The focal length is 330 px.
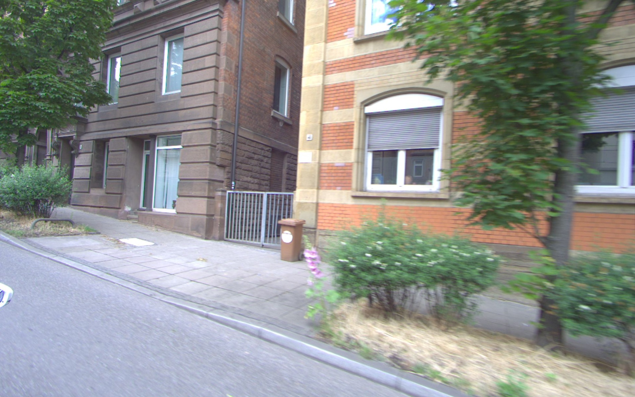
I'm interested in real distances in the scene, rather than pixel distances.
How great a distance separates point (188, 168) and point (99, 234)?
2855 mm

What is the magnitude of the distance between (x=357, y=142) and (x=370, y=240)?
13.2 ft

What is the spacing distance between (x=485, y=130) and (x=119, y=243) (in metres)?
7.92

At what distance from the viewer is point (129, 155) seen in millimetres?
11447

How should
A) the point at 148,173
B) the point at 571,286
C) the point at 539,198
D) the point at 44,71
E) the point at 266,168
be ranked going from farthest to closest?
the point at 148,173
the point at 266,168
the point at 44,71
the point at 539,198
the point at 571,286

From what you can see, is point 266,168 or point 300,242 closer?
point 300,242

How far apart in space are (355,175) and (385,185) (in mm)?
702

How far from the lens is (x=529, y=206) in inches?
132

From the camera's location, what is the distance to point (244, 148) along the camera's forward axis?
10.5 meters

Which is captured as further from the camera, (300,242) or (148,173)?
(148,173)

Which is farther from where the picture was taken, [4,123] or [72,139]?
[72,139]

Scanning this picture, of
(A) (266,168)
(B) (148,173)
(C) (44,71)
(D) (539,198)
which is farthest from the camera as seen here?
(B) (148,173)

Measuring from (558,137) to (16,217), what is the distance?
11.2 m

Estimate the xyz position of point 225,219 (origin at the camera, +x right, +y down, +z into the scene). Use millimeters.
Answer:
(-2770, 345, 9651)

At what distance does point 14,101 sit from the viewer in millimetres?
7822

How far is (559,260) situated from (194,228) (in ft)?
28.3

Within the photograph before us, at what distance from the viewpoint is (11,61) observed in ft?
26.1

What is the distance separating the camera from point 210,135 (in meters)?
9.41

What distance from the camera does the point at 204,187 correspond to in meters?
9.38

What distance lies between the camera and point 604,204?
537 cm

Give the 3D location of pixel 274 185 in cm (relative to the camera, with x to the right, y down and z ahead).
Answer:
(-167, -79, 1227)

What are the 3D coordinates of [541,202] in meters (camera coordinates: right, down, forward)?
(2.28, -0.05, 3.35)

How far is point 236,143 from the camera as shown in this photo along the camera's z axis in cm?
1008
